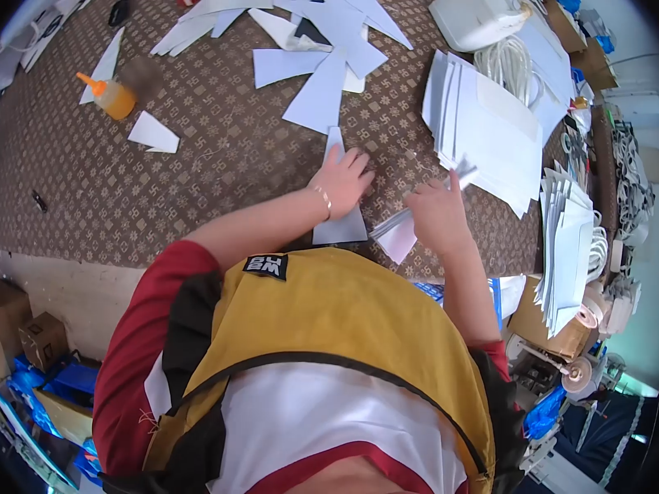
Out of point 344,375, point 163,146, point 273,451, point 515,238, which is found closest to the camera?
point 273,451

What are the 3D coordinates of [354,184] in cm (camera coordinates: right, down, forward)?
(4.2, -10.3, 41.1)

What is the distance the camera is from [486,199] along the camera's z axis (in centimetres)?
58.3

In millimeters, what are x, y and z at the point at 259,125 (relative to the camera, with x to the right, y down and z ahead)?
(-134, -233, 434)

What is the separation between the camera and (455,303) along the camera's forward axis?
0.32m

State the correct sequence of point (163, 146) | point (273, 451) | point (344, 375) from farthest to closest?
1. point (163, 146)
2. point (344, 375)
3. point (273, 451)

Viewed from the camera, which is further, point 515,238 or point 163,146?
point 515,238

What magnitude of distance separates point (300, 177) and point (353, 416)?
0.41 m

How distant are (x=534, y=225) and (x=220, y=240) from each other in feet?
3.13

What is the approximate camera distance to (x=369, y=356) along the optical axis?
0.588 feet

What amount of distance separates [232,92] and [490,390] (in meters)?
0.62

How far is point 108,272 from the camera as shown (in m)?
0.94

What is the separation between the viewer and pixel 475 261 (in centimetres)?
30.5

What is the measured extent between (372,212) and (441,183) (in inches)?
6.83

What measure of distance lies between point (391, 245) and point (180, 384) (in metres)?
0.35

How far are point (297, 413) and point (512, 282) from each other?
195.2cm

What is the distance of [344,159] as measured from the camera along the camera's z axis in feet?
1.37

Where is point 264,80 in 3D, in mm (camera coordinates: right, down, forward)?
(-129, -330, 412)

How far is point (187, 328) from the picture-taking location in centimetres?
15.7

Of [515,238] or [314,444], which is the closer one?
[314,444]

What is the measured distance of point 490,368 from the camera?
21.3cm

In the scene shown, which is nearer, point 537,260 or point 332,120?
point 332,120

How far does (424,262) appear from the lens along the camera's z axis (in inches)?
21.82
